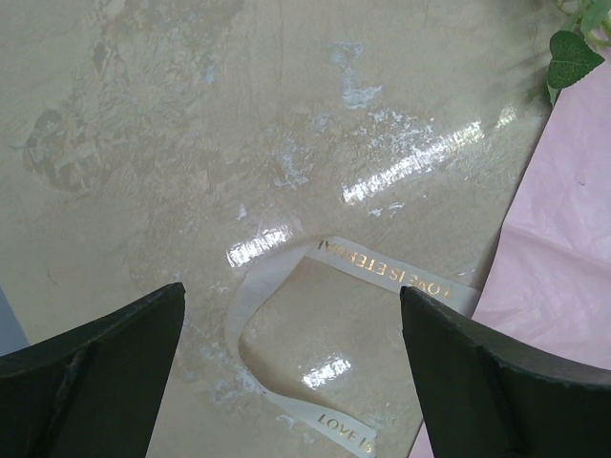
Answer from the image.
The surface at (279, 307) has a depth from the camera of 0.30 m.
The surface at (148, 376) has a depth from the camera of 0.11 m.
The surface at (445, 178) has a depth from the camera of 0.30 m.
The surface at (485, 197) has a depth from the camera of 0.30 m.
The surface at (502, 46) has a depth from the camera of 0.30 m.
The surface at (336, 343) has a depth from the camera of 0.30 m.
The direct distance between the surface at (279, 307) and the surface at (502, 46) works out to 0.28 m.
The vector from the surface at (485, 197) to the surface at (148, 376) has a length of 0.27 m.
